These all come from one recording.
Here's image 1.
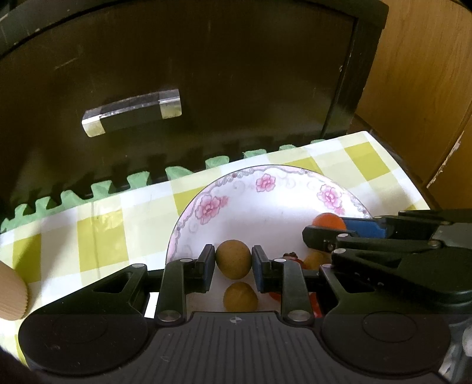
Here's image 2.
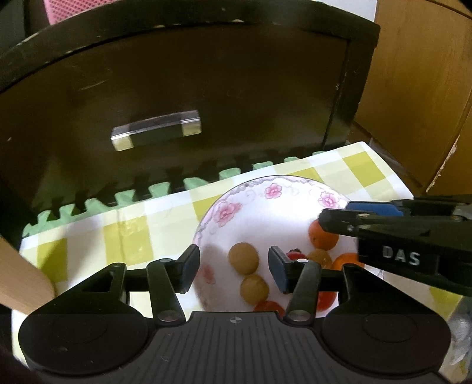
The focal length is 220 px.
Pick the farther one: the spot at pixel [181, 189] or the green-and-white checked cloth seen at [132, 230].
The spot at pixel [181, 189]
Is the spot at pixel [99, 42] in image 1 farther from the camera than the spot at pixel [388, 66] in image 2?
Nope
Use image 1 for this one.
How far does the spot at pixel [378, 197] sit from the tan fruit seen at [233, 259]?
203 mm
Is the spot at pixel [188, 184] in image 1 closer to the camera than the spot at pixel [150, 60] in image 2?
Nope
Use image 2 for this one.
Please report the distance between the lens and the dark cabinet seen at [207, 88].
199 mm
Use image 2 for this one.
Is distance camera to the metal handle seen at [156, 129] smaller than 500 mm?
Yep
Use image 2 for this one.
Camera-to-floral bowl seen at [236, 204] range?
227 mm
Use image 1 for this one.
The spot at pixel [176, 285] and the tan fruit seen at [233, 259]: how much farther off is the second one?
62 mm
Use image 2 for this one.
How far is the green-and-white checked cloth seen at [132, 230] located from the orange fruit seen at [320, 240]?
199 mm
